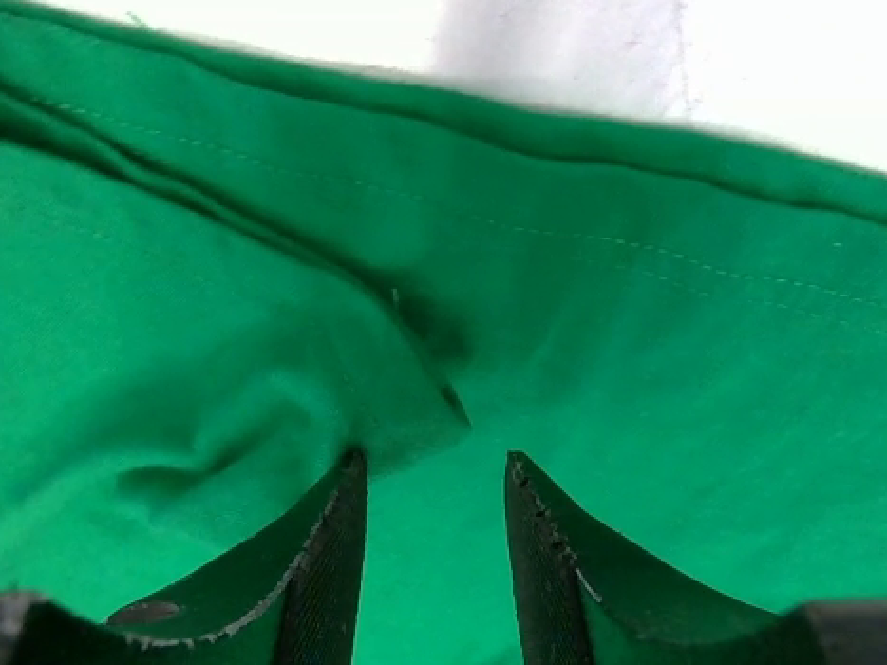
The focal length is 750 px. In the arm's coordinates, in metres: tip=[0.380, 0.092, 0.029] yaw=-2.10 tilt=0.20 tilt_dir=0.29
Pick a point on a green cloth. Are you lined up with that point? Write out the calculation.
Green cloth: at (139, 270)
Spot straight below the gripper: (452, 389)
Gap right in the image: about -0.062 m
Gap up in the image: about 0.029 m
Image right, in the arm's axes = (cos(yaw), sin(yaw)) = (cos(-2.10), sin(-2.10)) = (-0.505, -0.863)
Image up, in the arm's axes = (-sin(yaw), cos(yaw)) = (0.863, -0.505)
Move = gap right * image right + gap up * image up = -0.062 * (-0.505, -0.863) + 0.029 * (0.863, -0.505) = (0.056, 0.039) m
Target = tip + move = (0.380, 0.092) + (0.056, 0.039) = (0.436, 0.131) m
Distance to move = sqrt(0.056^2 + 0.039^2) = 0.068 m
Lined up (within 0.02 m)? 0.068 >= 0.02, so no
